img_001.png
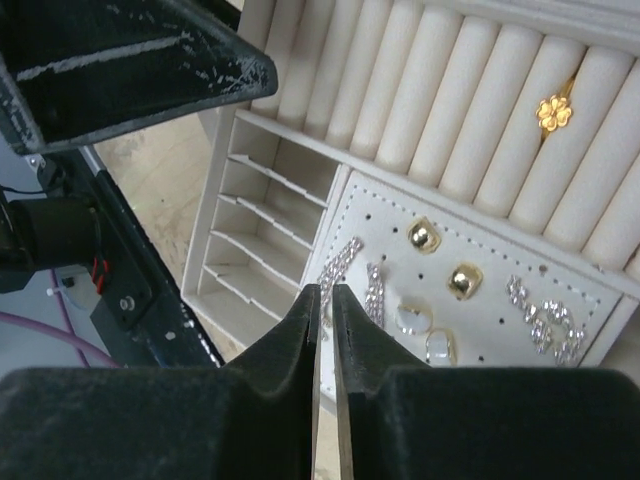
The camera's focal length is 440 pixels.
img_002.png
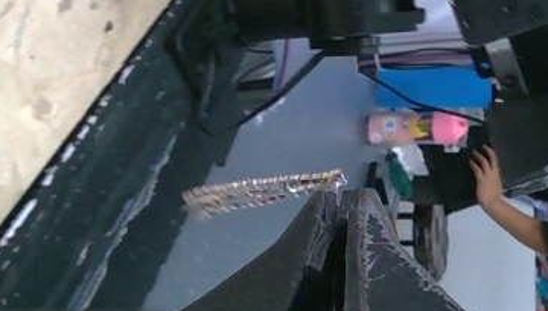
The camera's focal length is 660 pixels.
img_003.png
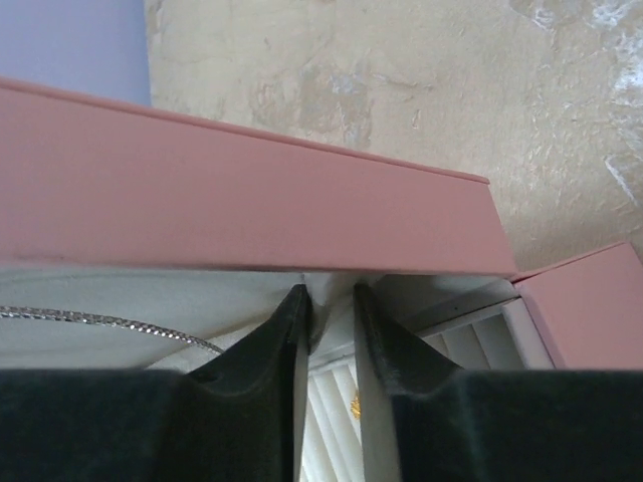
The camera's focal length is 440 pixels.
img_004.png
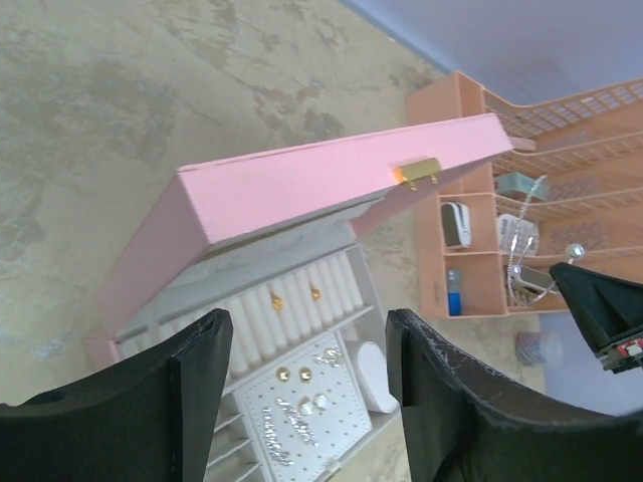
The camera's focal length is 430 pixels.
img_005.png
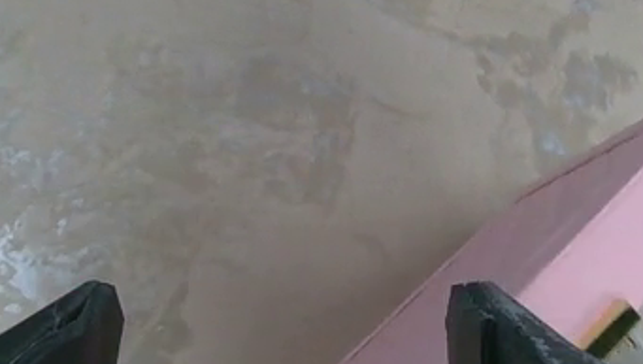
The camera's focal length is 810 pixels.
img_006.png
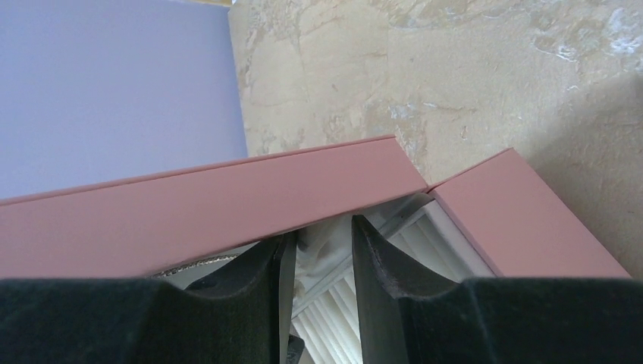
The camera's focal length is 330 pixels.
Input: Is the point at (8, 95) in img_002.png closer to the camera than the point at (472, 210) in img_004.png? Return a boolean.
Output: True
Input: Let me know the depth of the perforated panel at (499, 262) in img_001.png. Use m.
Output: About 0.146 m
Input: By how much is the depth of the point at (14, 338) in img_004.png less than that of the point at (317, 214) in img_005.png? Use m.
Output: 0.166 m
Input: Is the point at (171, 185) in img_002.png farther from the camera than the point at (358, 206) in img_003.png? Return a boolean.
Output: True
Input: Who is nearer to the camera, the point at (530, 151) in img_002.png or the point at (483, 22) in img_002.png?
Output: The point at (530, 151) in img_002.png
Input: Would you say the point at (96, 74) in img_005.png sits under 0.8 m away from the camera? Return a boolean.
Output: True
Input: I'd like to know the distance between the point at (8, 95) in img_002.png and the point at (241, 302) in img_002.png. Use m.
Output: About 0.289 m
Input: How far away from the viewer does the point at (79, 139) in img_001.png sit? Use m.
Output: About 0.143 m
